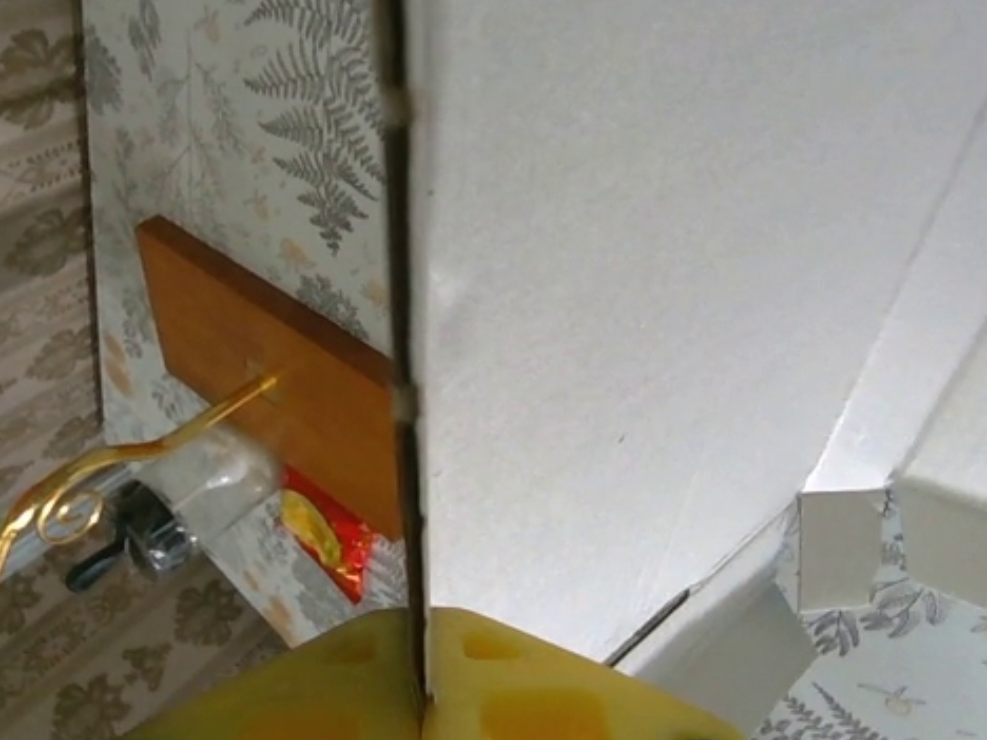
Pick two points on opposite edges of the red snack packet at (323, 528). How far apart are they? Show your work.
True size: about 7.4 cm
Edges: (283, 488), (364, 568)
Size in pixels = sqrt((364 - 283)^2 + (568 - 488)^2) = 114 px
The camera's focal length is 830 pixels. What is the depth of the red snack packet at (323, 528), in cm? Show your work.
Distance = focal length * true size / size in pixels = 830 * 7.4 / 114 = 53.9 cm
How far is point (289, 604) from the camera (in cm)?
69.6
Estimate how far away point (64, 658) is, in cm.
77.1
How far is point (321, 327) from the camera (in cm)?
42.6
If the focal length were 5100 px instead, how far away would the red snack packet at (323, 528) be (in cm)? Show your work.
Distance = focal length * true size / size in pixels = 5100 * 7.4 / 114 = 331.1 cm
